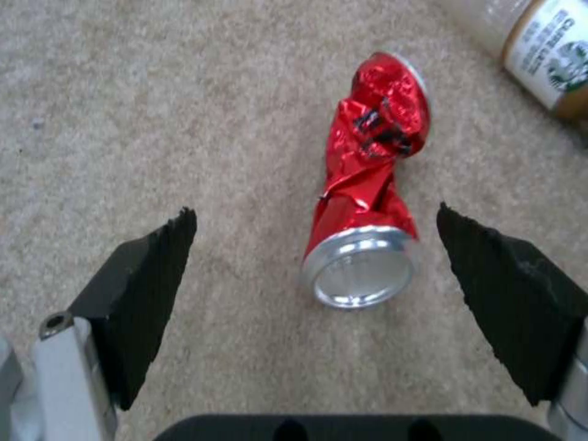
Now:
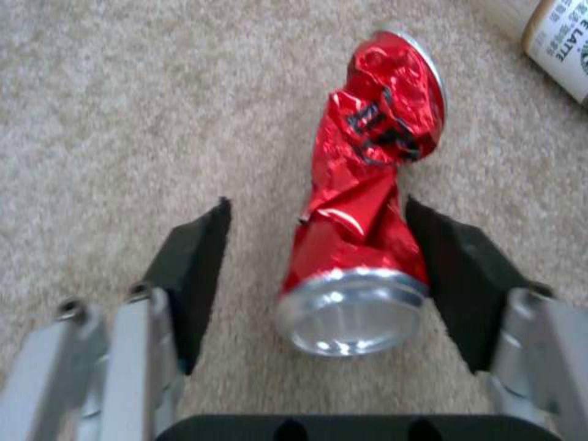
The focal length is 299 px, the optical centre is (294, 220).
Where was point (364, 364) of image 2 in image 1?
[362, 314]
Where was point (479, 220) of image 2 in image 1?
[460, 207]
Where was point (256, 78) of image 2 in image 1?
[274, 89]
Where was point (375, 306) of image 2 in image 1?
[369, 254]
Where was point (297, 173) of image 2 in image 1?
[309, 166]
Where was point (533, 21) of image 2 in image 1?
[509, 41]
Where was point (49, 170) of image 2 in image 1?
[109, 163]
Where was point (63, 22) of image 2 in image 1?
[114, 44]
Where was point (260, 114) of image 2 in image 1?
[278, 119]
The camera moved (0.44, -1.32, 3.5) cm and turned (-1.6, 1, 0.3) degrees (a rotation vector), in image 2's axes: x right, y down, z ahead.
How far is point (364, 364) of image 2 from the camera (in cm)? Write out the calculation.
In image 1: (362, 314)
Lens distortion: small, but non-square pixels can throw off triangulation
Depth by eye ≈ 13.0 cm
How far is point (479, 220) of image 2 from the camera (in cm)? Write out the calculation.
In image 1: (460, 207)
Lens distortion: small
Without the rotation = (460, 207) rotated by (1.6, -1, -0.3) degrees = (453, 198)
Parallax in x = 453 − 479 = -26 px
Pixels from centre = 453 − 294 = 159 px
Depth = (focal length × move right − pixels from centre × move ahead) ÷ parallax = (299 × 0.44 − 159 × 3.5) ÷ (-26) = (131.56 − 556.5) ÷ (-26) = -424.94 ÷ (-26) = 16.3 cm
